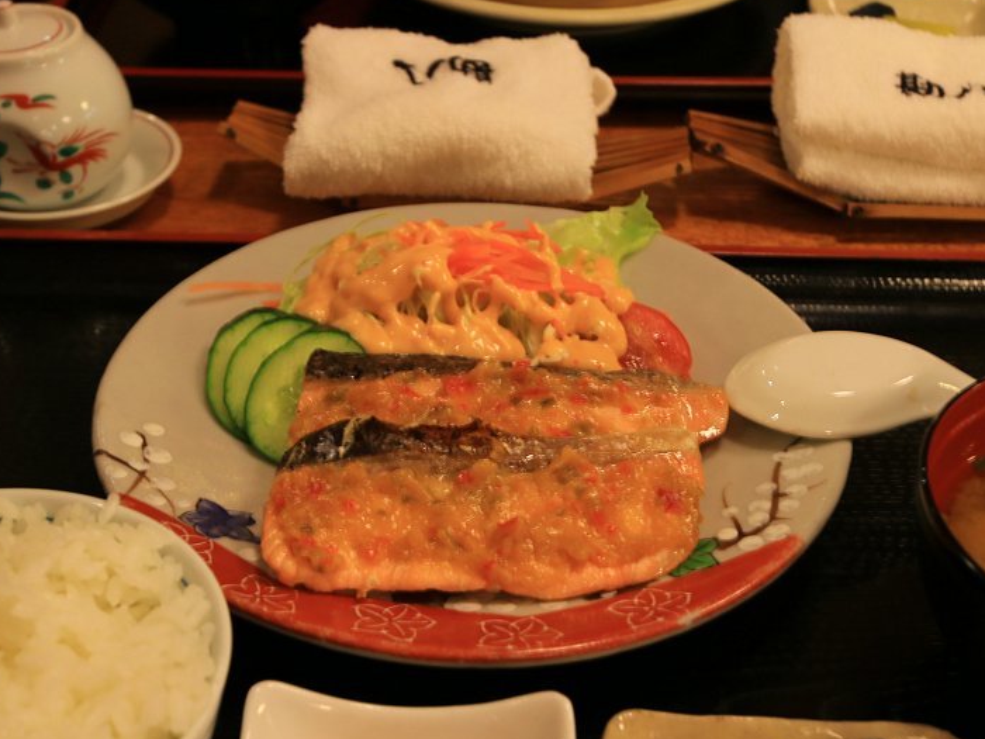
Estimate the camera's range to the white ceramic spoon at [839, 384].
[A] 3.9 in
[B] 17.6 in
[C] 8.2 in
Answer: [B]
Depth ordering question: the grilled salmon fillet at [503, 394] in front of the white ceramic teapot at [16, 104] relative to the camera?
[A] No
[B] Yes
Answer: [B]
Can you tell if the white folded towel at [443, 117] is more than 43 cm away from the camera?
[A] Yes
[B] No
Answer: [A]
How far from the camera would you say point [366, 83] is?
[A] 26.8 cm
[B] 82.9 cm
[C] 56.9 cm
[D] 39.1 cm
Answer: [C]
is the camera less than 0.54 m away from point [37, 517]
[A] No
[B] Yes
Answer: [B]
